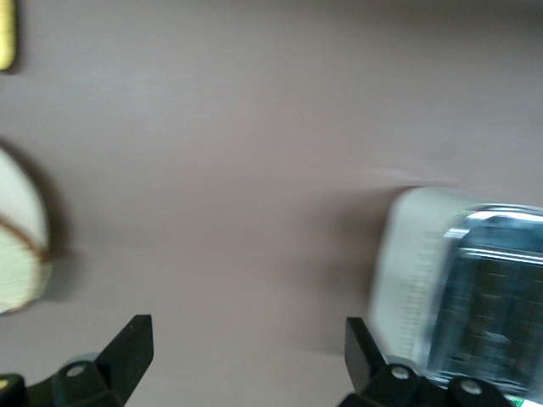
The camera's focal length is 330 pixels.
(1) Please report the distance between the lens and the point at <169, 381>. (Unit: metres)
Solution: Roughly 0.555m.
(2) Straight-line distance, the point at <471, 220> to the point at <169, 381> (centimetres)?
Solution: 52.5cm or so.
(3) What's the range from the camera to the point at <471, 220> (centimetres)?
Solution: Its depth is about 32.8cm.
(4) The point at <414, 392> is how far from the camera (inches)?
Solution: It's about 3.8in away.
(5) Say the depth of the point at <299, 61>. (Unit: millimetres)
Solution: I'd estimate 469mm.
